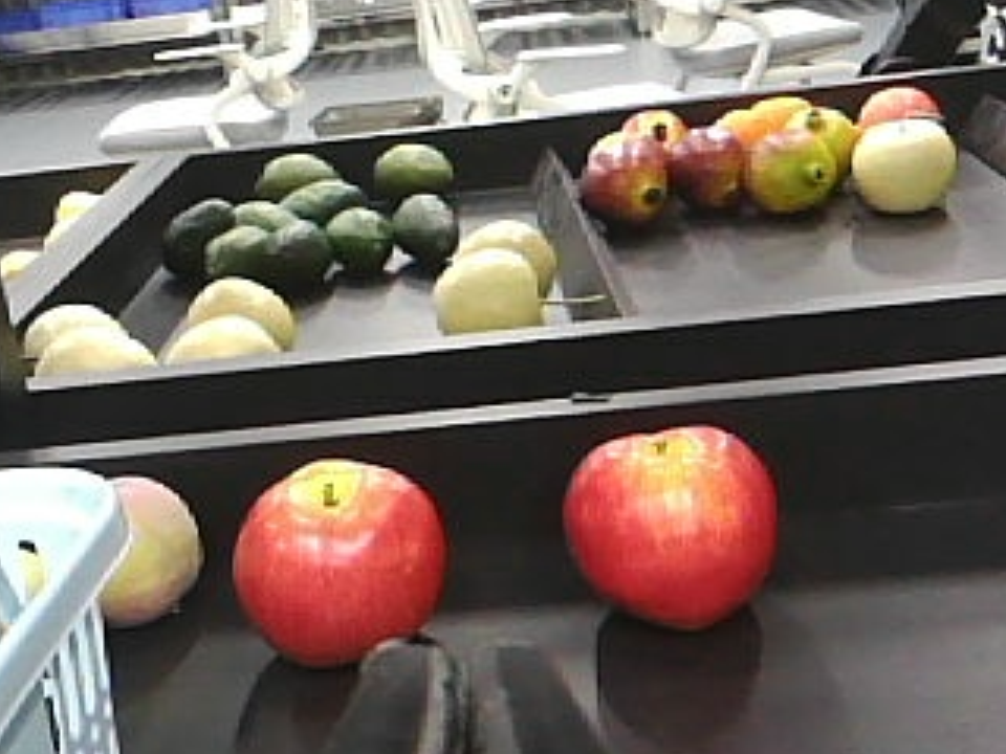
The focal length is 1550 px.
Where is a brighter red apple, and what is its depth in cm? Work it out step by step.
Position in the image: (668, 513)
Opposite edges: (570, 546), (778, 514)
Apparent size = sqrt((778 - 570)**2 + (546 - 514)**2) = 210 px
True size ~ 9.5 cm
Distance = focal length * true size / apparent size = 1550 * 9.5 / 210 = 70.1 cm
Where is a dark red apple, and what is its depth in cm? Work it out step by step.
Position in the image: (341, 560)
Opposite edges: (243, 606), (434, 511)
Apparent size = sqrt((434 - 243)**2 + (606 - 511)**2) = 213 px
True size ~ 9.7 cm
Distance = focal length * true size / apparent size = 1550 * 9.7 / 213 = 70.6 cm
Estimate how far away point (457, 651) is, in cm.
72.5
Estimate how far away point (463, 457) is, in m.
0.814
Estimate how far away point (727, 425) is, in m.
0.799
